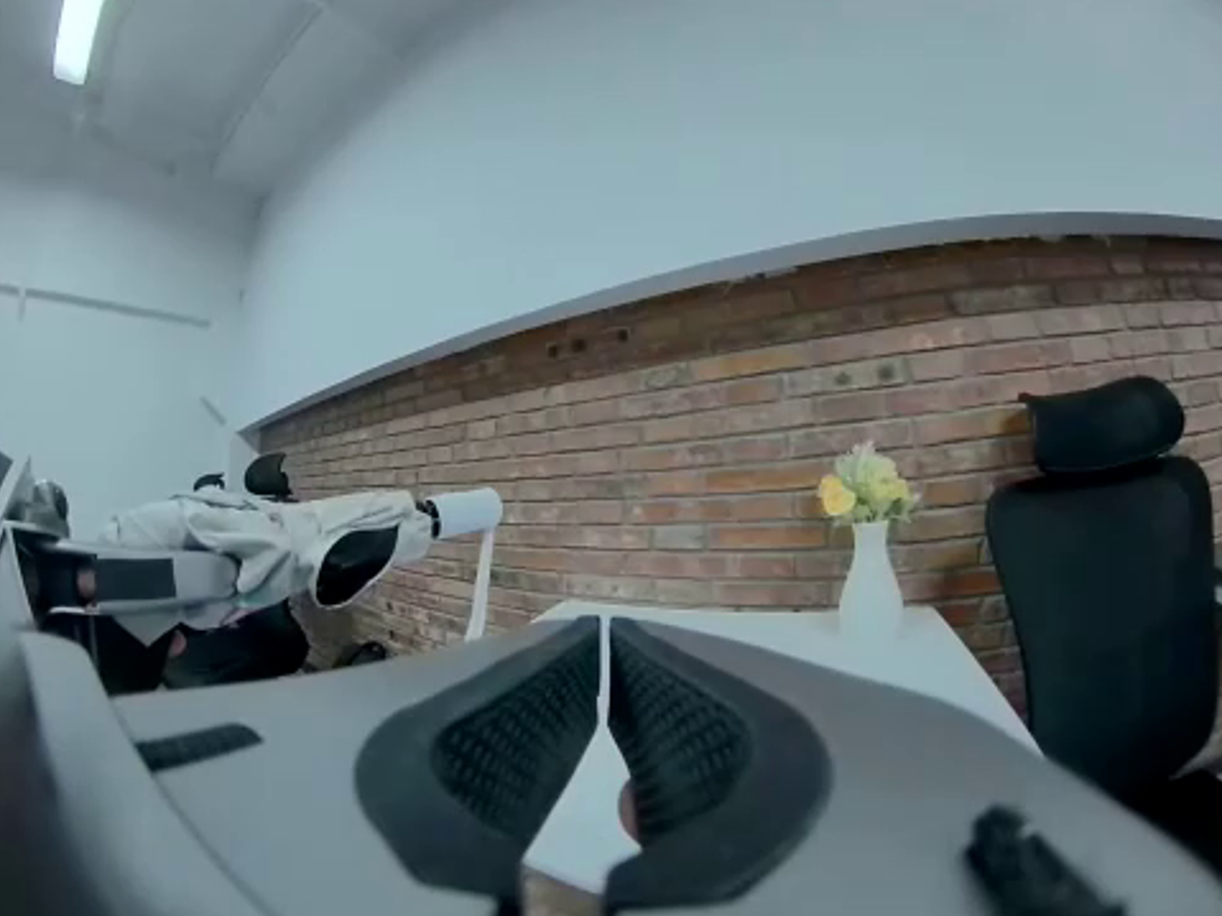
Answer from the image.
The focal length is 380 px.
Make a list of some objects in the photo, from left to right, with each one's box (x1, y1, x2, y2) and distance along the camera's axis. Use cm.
- black office chair: [245, 452, 293, 503], 138.1 cm
- yellow flower bouquet: [819, 441, 918, 523], 51.4 cm
- white vase: [839, 521, 903, 635], 51.1 cm

